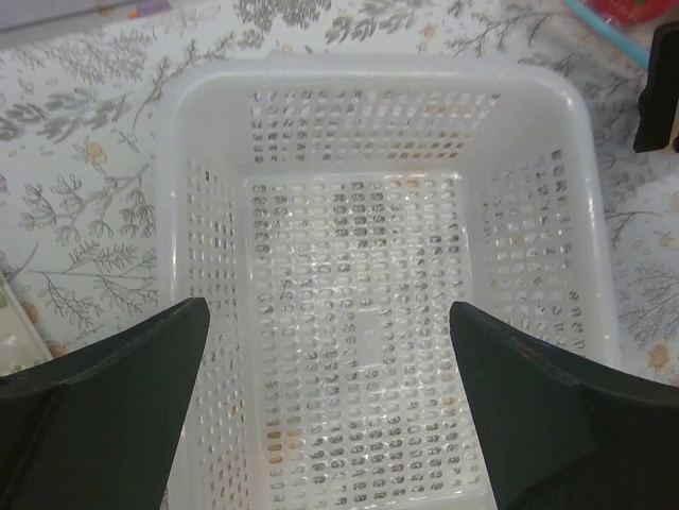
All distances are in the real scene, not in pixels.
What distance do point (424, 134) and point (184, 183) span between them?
174 millimetres

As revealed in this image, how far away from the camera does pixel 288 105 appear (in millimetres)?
258

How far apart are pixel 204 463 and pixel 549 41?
0.446 m

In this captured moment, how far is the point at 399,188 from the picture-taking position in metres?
0.352

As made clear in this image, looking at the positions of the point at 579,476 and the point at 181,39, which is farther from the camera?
the point at 181,39

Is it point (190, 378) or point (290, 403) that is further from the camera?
point (290, 403)

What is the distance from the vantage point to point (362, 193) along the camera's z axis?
34.6cm

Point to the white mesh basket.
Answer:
(212,213)

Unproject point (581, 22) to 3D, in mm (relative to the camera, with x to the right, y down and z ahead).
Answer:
(238, -224, 391)

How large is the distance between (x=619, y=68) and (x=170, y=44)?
1.345ft

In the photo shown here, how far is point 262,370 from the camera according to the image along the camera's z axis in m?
0.324

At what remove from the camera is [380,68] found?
241 millimetres

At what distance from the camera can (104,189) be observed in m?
0.316

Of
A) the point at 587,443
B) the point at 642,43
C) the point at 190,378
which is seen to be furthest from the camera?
the point at 642,43

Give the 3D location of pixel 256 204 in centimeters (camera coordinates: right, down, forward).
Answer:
(-6.0, -4.3, 33.3)

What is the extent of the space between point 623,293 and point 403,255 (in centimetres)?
21.2

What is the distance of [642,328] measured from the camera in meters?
0.377

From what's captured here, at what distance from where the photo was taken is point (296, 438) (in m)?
0.324
